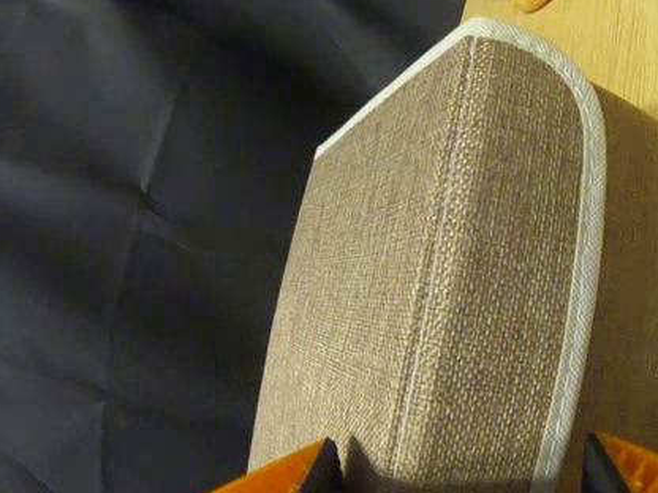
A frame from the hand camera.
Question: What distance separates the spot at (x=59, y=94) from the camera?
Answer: 81.4 cm

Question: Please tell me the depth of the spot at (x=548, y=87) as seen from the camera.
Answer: 14.9 cm

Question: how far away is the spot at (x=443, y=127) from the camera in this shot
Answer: 15.1 cm

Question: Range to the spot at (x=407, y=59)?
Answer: 91.8 cm

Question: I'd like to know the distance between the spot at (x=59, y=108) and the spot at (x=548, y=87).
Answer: 89.7 cm

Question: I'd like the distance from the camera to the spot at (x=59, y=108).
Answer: 81.3 cm

